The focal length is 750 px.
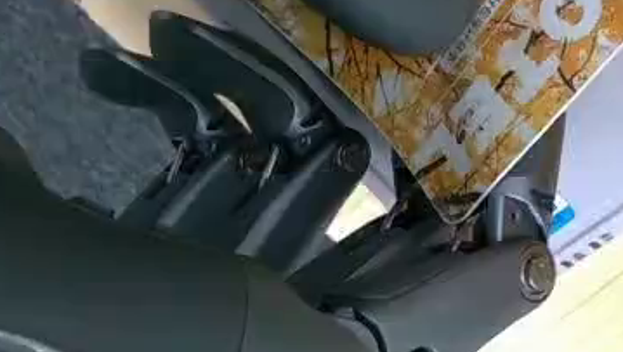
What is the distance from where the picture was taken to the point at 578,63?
109 mm

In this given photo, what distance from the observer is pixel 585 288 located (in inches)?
6.98

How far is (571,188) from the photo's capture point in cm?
14.8

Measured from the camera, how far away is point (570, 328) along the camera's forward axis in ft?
0.603

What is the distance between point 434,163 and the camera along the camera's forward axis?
125 millimetres

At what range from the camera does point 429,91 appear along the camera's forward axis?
0.403 feet
